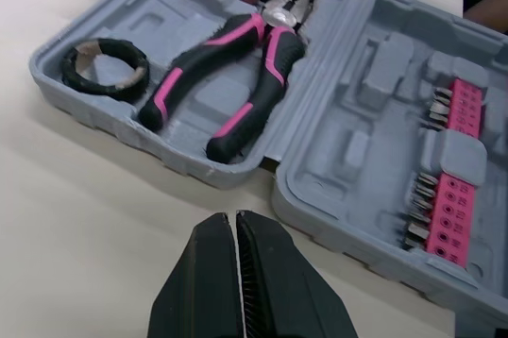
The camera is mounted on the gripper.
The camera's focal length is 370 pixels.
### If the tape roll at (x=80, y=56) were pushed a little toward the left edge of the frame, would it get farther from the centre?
yes

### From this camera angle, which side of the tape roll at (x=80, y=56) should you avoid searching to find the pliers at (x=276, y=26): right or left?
left

